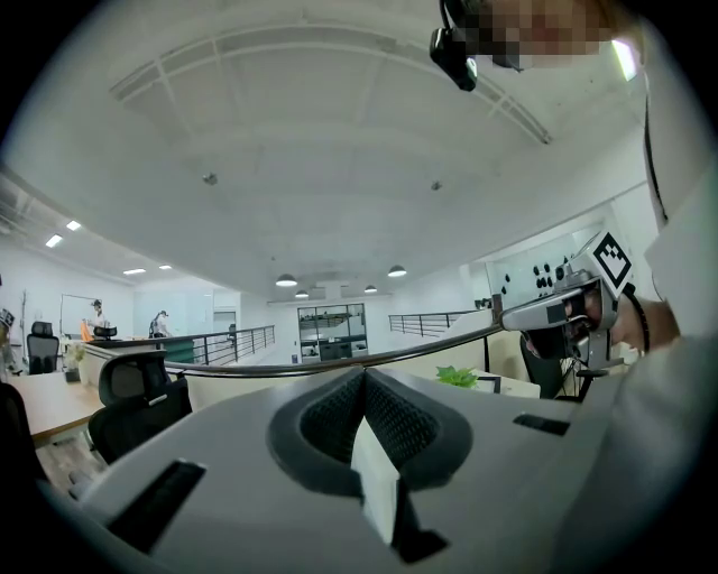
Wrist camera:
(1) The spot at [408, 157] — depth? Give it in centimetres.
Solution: 234.1 cm.
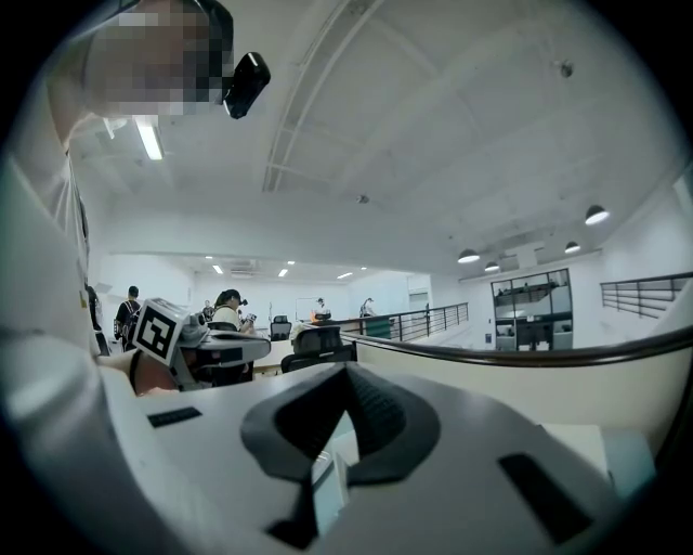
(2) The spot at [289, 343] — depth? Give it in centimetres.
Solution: 228.0 cm.
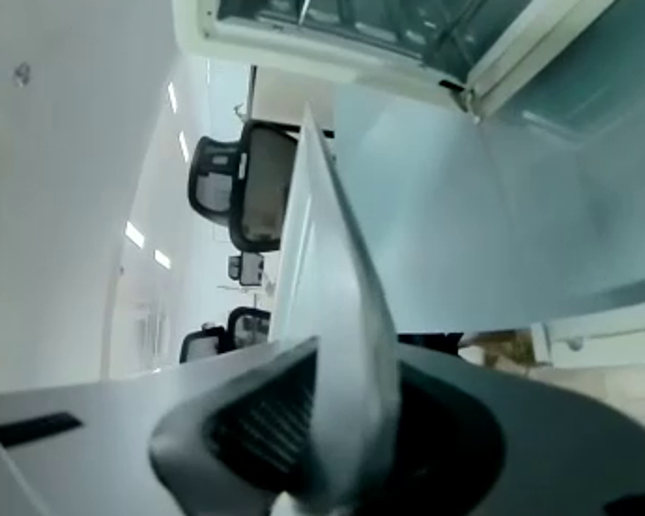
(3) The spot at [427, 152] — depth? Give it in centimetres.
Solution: 30.3 cm.
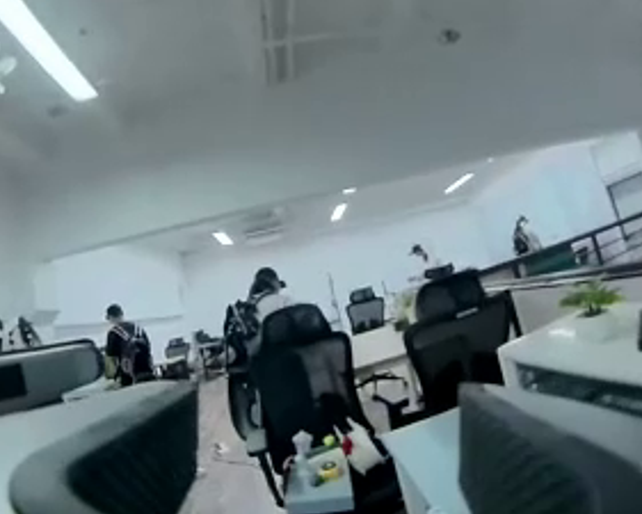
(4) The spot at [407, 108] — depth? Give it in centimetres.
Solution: 332.0 cm.
